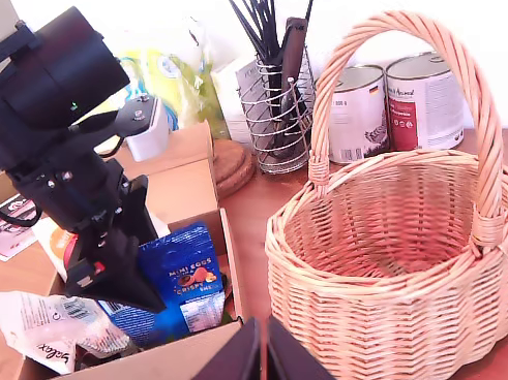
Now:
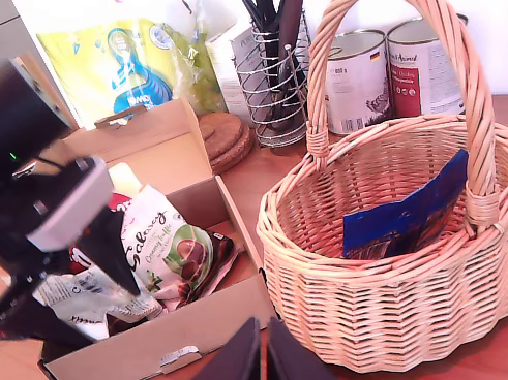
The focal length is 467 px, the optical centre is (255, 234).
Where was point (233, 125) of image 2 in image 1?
[236, 152]
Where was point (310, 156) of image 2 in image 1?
[311, 184]
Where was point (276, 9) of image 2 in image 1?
[280, 44]
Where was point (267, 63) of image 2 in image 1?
[270, 94]
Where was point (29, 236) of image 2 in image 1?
moved
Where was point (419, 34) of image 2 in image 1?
[416, 70]
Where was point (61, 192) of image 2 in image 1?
moved
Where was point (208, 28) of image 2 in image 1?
[213, 59]
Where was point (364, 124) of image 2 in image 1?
[363, 154]
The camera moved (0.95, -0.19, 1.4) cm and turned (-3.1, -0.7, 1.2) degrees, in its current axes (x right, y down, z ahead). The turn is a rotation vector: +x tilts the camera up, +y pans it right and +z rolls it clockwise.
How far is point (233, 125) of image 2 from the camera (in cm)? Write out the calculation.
Same point in image 1: (236, 152)
Lens distortion: small
With the camera's turn undone = (236, 152) rotated by (3.1, 0.7, -1.2) degrees = (240, 126)
Disparity in x = 240 - 233 = 7 px, too small to triangulate
Depth by eye ≈ 74.3 cm
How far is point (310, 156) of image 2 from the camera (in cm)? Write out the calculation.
Same point in image 1: (311, 184)
Lens distortion: small
With the camera's turn undone = (311, 184) rotated by (3.1, 0.7, -1.2) degrees = (316, 157)
Disparity in x = 316 - 310 = 6 px, too small to triangulate
Depth by eye ≈ 40.9 cm
